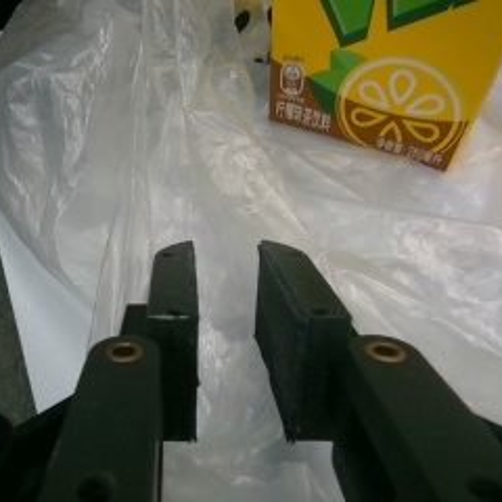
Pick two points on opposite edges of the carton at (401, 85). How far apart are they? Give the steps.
Physical size ≈ 6.4 cm
Edges: (270, 85), (490, 85)
Size in the image = 490 − 270 = 220 px
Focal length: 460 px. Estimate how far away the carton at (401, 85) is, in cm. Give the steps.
Distance = focal length × physical size / size in the image = 460 × 6.4 / 220 = 13.4 cm
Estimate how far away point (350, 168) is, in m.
0.145
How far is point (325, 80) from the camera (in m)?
0.143
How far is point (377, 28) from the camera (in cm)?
12.3
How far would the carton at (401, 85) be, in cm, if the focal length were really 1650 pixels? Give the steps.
Distance = focal length × physical size / size in the image = 1650 × 6.4 / 220 = 48.0 cm
